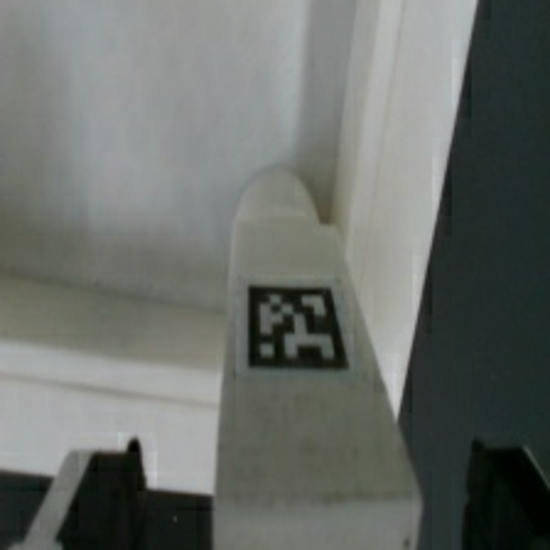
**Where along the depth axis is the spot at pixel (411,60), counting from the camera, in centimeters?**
10.9 centimeters

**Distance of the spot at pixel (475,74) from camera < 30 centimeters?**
yes

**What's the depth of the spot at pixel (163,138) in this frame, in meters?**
0.136 meters

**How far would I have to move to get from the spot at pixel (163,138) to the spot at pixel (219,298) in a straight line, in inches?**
1.5 inches

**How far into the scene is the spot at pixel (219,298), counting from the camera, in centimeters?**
15.1 centimeters

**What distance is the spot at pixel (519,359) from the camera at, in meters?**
0.171 meters

